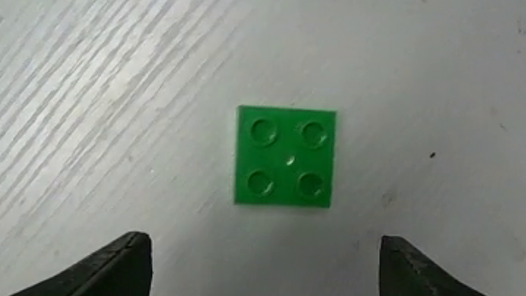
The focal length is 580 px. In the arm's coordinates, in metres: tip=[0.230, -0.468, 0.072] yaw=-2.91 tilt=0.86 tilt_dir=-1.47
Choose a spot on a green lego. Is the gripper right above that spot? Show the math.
Green lego: at (283, 145)
Going straight down, the gripper lands at: (248, 223)
Gap right in the picture ≈ 0.010 m
Gap up in the picture ≈ 0.026 m
Picture right, in the arm's axes = (cos(yaw), sin(yaw)) = (cos(-2.91), sin(-2.91)) = (-0.973, -0.230)
Picture up, in the arm's axes = (-sin(yaw), cos(yaw)) = (0.230, -0.973)
Move = gap right × picture right + gap up × picture up = 0.010 × (-0.973, -0.230) + 0.026 × (0.230, -0.973) = (-0.004, -0.028) m
Target = tip + move = (0.230, -0.468) + (-0.004, -0.028) = (0.226, -0.496) m
Length of the move = √((-0.004)² + (-0.028)²) = 0.028 m
Lined up (within 0.02 m)? 0.028 ≥ 0.02, so no
